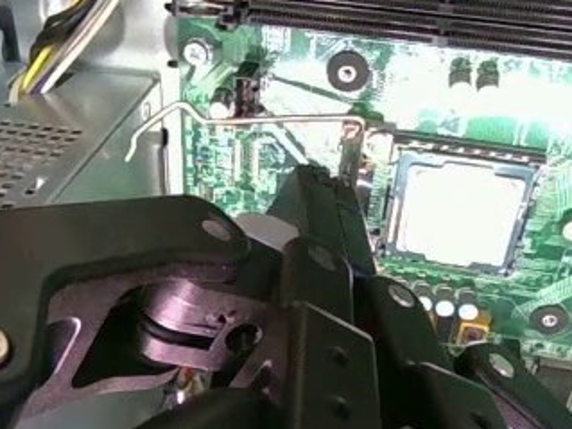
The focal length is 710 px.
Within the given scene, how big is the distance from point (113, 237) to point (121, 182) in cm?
11.4

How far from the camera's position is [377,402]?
88 mm

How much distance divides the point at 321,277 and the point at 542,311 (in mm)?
140

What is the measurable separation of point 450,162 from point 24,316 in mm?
154

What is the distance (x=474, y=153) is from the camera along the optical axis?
0.670 feet

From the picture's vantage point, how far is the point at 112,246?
0.311 ft

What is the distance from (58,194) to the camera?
0.167 metres

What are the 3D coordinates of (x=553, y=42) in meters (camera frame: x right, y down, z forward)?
(0.067, -0.043, 0.183)

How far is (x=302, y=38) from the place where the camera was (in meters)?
0.200

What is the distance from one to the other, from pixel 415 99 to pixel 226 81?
55mm

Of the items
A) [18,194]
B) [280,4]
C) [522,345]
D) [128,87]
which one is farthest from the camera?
[522,345]

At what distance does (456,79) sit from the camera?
19.6cm

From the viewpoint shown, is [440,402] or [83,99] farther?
[83,99]

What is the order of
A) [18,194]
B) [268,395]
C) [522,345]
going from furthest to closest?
[522,345] > [18,194] > [268,395]

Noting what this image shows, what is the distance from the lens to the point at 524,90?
0.642ft

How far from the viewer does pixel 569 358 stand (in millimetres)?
241

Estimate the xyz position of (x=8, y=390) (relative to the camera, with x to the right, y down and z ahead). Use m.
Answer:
(-0.027, 0.017, 0.066)

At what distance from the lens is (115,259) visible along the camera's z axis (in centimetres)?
9.3

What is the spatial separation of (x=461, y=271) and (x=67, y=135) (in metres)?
0.128

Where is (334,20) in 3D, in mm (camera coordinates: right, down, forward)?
(13, -51, 190)

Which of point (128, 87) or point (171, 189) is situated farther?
point (171, 189)

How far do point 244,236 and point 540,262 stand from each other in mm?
137

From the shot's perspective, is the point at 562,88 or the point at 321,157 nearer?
the point at 562,88
